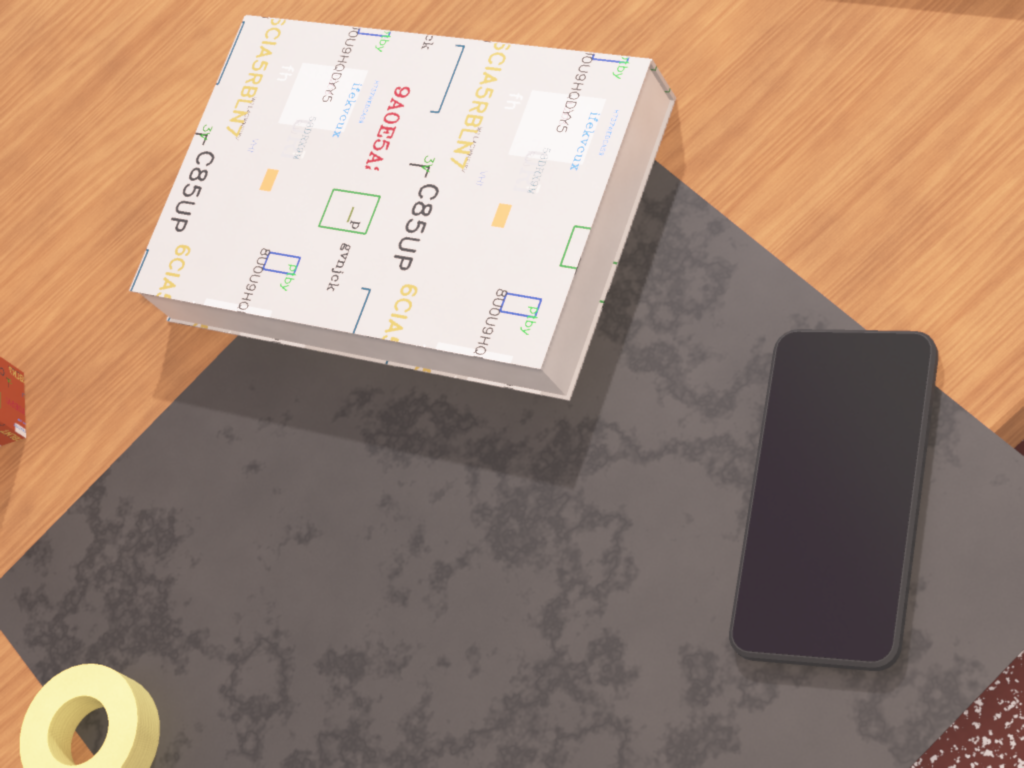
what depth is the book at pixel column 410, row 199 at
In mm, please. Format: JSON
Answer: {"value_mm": 965}
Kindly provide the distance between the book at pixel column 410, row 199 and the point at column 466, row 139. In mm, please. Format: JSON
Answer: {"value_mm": 38}
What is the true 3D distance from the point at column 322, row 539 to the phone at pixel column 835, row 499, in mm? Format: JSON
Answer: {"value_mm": 239}
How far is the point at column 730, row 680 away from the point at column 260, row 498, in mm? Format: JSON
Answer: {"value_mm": 248}
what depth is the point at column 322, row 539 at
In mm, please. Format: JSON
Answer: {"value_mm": 953}
